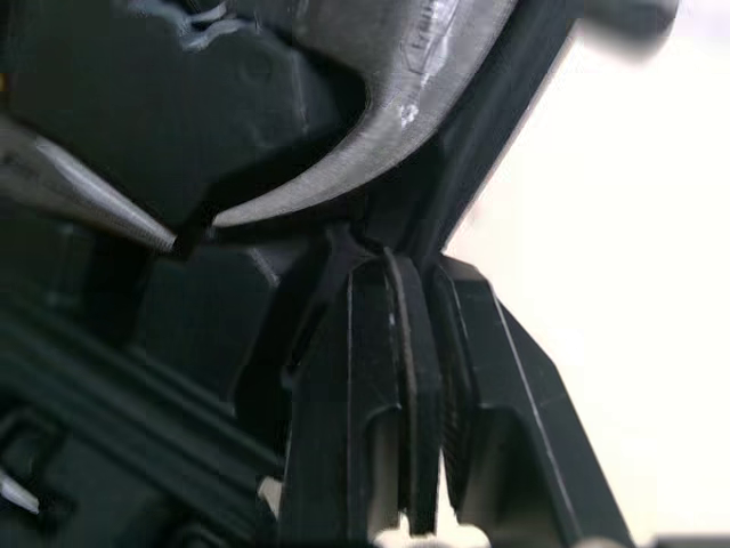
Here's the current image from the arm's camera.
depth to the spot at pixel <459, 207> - 8.7 cm
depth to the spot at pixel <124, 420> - 11.3 cm
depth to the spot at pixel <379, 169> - 8.5 cm
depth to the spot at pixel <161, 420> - 11.2 cm
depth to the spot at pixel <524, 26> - 7.4 cm
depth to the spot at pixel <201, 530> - 11.0 cm
